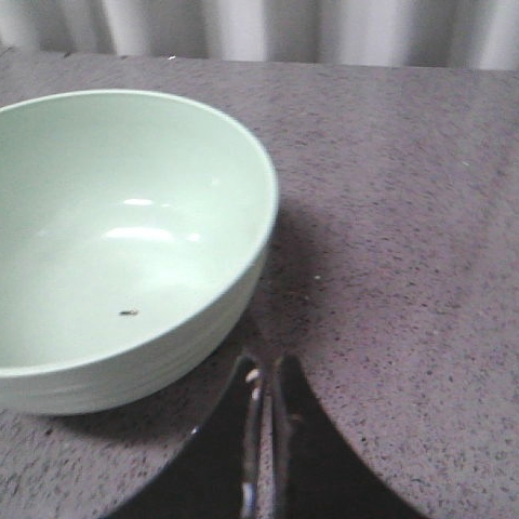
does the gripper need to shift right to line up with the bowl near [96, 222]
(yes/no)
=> No.
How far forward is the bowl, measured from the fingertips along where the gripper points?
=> Roughly 22.6 centimetres.
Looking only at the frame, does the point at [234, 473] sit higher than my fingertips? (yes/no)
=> No.
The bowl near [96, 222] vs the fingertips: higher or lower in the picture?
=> Higher.
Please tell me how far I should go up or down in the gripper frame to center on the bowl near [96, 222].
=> Down 3.2 centimetres.
